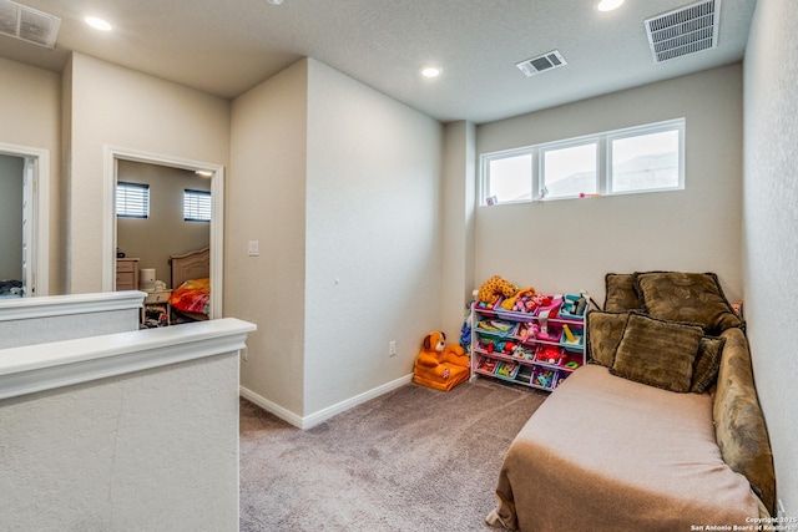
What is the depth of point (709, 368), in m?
2.246
